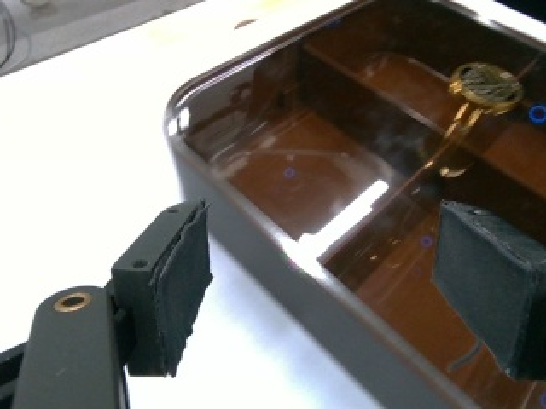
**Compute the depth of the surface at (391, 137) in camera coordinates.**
24.7 centimeters

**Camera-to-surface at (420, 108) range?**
30.2 centimeters

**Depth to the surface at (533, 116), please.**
28.4 centimeters

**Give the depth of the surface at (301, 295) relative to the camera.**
16.9 centimeters

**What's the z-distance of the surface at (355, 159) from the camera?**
26.6 centimeters

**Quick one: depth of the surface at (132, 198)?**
24.4 centimeters

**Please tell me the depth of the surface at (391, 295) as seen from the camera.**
20.5 centimeters

